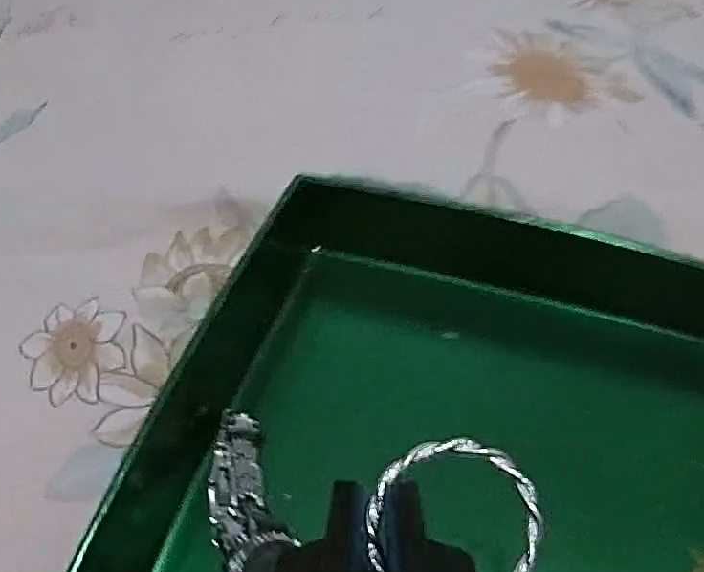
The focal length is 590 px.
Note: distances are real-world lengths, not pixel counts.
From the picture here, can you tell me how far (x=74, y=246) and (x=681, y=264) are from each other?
0.710 ft

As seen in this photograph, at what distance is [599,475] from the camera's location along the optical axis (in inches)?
5.79

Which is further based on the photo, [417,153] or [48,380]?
[417,153]

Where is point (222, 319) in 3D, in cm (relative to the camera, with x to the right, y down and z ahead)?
(-3.5, 0.9, 15.8)

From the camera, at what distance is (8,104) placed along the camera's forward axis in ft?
0.990

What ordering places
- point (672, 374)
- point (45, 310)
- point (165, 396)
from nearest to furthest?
point (165, 396)
point (672, 374)
point (45, 310)

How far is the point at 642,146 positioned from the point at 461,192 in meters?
0.099

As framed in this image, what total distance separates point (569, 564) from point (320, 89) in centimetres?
23.5

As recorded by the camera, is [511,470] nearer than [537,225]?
Yes

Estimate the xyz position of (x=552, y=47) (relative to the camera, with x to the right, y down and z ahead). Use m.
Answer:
(0.114, -0.141, 0.307)

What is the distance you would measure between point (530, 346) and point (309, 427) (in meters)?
0.072

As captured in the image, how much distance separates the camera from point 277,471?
154 millimetres

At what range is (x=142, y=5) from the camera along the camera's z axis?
38.8 centimetres

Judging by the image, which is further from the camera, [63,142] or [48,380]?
[63,142]

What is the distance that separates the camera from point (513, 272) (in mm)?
185

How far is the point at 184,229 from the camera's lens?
0.707 ft

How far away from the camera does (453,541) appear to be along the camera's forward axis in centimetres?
13.8

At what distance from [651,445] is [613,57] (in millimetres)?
247

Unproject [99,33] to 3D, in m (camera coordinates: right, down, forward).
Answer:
(-0.176, -0.180, 0.359)

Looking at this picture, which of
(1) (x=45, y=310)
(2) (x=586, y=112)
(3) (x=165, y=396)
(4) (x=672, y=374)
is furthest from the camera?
(2) (x=586, y=112)

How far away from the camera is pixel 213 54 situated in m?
0.315

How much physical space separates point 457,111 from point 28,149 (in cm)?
21.4

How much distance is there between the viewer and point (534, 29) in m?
0.326
